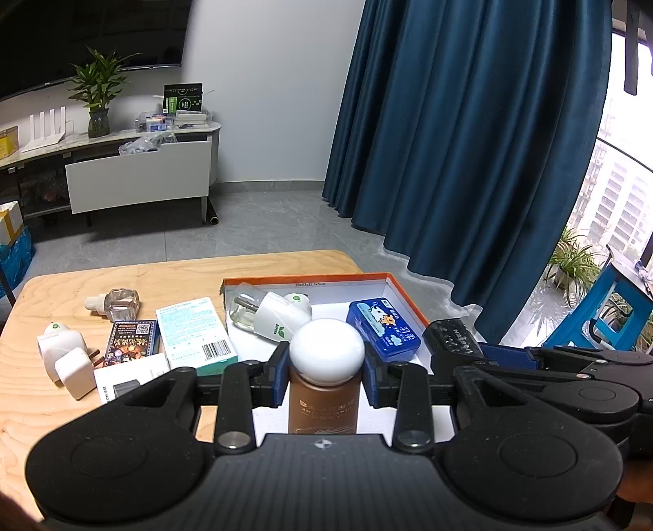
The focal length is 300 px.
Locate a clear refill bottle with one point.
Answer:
(118, 304)

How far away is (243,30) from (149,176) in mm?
878

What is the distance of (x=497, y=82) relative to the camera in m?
0.769

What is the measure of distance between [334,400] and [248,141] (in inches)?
64.96

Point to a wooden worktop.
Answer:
(34,412)

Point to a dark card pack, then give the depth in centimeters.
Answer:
(130, 343), 27.3 centimeters

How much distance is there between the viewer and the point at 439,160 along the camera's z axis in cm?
109.8

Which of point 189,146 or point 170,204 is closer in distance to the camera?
point 189,146

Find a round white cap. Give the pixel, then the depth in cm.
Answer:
(326,351), 11.6 cm

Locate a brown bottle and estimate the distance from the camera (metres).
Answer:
(325,408), 0.123 metres

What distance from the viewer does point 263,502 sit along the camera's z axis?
0.136 ft

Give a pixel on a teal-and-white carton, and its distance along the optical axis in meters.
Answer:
[196,335], 0.291 meters

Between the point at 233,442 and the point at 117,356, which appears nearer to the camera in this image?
the point at 233,442

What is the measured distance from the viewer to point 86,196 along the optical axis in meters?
0.866

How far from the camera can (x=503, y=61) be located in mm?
715

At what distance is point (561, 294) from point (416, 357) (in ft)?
5.798

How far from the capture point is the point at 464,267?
1092 mm

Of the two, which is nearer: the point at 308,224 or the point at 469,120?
the point at 469,120

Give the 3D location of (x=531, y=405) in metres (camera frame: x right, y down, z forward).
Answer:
(0.055, 0.034, 0.063)

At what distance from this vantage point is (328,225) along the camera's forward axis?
60.11 inches

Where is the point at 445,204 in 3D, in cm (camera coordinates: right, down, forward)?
(45.2, -28.3, 107.7)

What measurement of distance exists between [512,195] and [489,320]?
435 mm

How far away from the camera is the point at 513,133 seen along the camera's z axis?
0.803 meters
